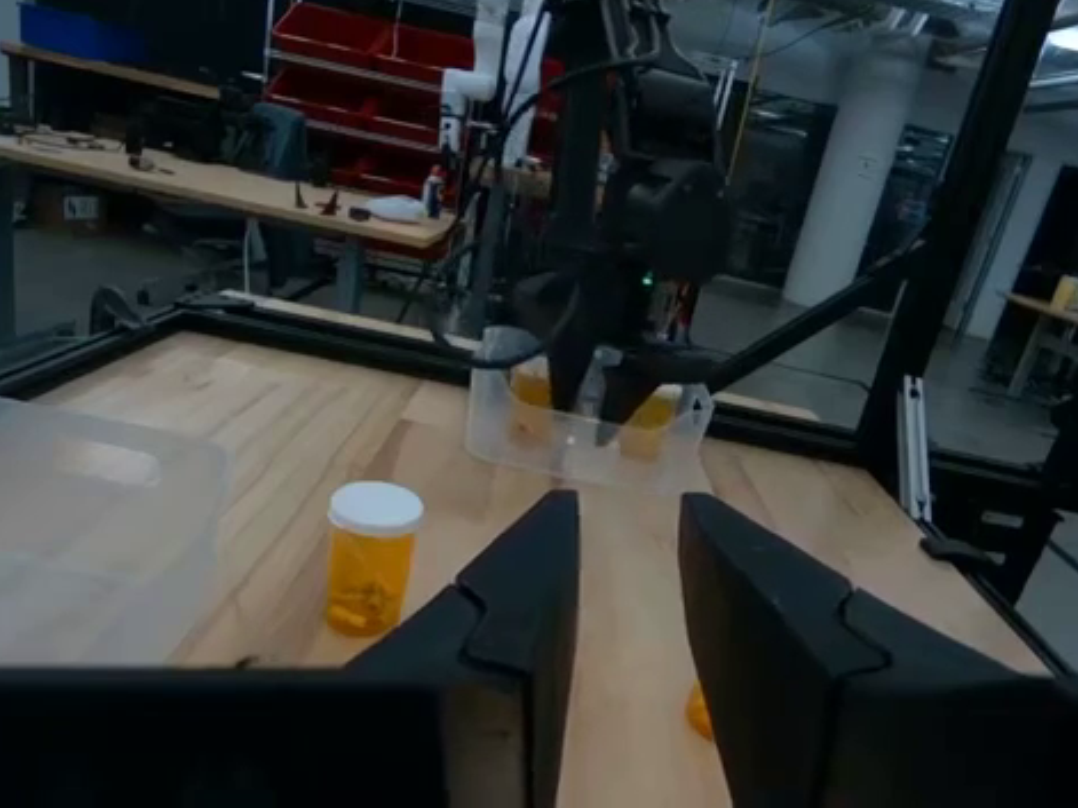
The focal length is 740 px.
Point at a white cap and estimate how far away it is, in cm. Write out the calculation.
Position in the image: (374, 507)
Edges: (330, 509), (422, 509)
Size in the image = 422 - 330 = 92 px
Real size ≈ 4.4 cm
Distance = focal length × real size / size in the image = 740 × 4.4 / 92 = 35.4 cm
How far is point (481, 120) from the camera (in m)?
2.185
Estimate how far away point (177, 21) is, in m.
3.319
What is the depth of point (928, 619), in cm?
50.3
